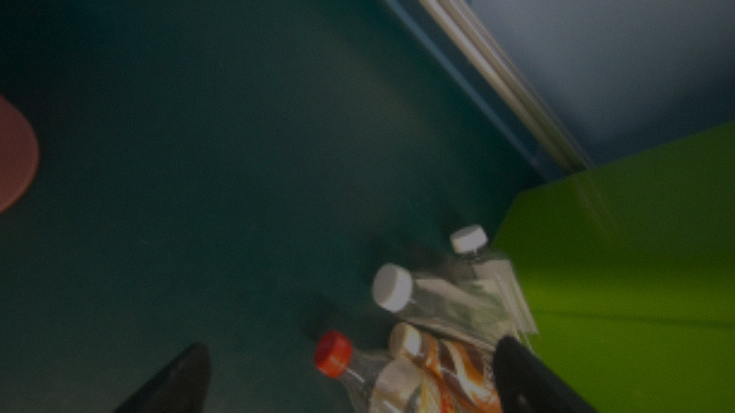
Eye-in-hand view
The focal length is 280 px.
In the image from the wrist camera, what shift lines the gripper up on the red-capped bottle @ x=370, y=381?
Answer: right by 0.8in and down by 5.7in
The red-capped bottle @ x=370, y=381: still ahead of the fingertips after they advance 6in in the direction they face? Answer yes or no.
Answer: no
